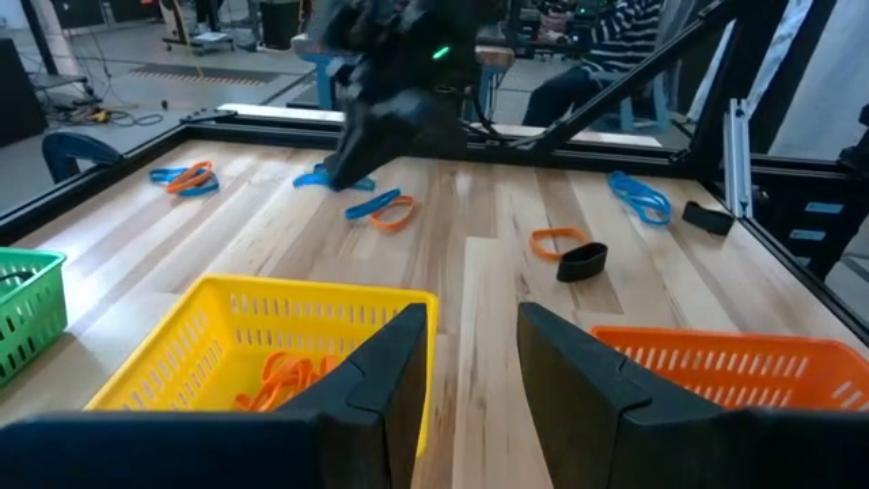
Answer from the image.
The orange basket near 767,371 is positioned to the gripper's right.
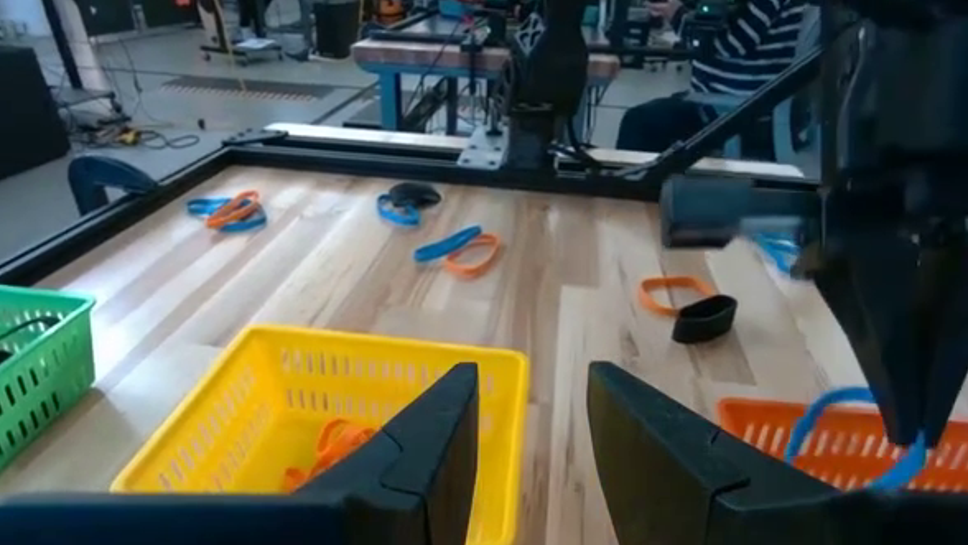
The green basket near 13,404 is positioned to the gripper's left.
